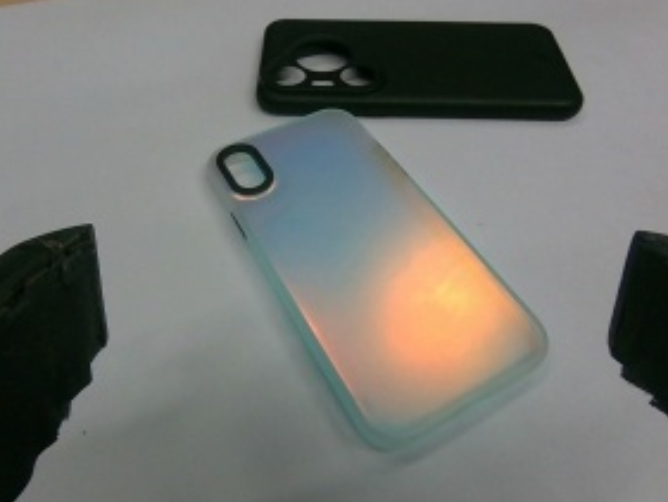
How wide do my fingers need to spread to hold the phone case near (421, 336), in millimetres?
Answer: Best guess: 76 millimetres.
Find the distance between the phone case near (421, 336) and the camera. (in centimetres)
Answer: I'd estimate 18.4 centimetres.
